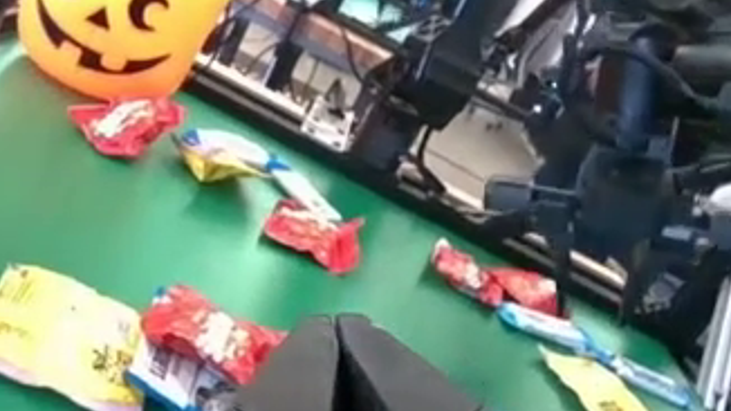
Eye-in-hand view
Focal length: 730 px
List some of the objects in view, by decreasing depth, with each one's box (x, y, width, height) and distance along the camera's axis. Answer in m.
red candy wrapper: [431, 240, 127, 74], 0.639 m
blue candy wrapper: [267, 157, 76, 65], 0.638 m
blue candy wrapper: [179, 128, 97, 45], 0.630 m
yellow candy wrapper: [173, 137, 89, 47], 0.564 m
red candy wrapper: [262, 200, 101, 74], 0.551 m
red candy wrapper: [67, 99, 117, 60], 0.539 m
red candy wrapper: [141, 285, 144, 101], 0.353 m

